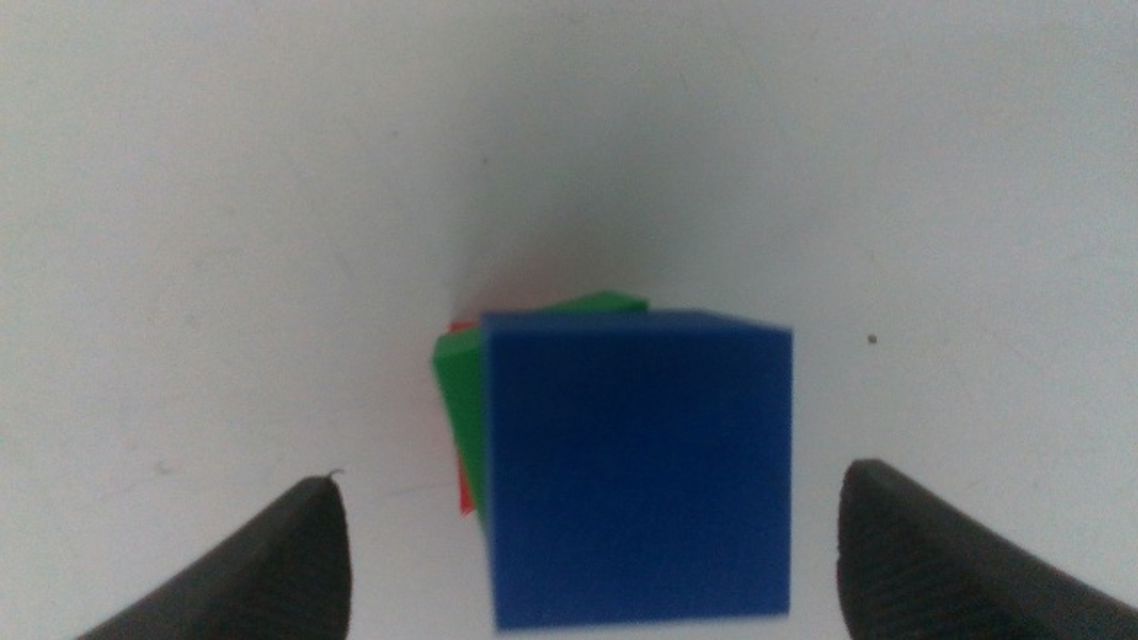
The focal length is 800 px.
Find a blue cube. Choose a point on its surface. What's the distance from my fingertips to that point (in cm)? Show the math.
Where the fingertips would meet: at (595, 530), depth ≈ 11.9 cm
Blue cube: at (637, 399), depth ≈ 13.4 cm
Ahead = object depth − fingertip depth = 13.4 − 11.9 = 1.5 cm
Right of the fingertips ≈ 0.8 cm
Down from the fingertips ≈ -1.8 cm
Straight-line distance = √(ahead² + right² + down²) = √(1.5² + 0.8² + (-1.8)²) = 2.5 cm
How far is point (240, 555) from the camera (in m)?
0.092
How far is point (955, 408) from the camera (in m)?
0.298
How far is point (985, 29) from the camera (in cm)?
28.8
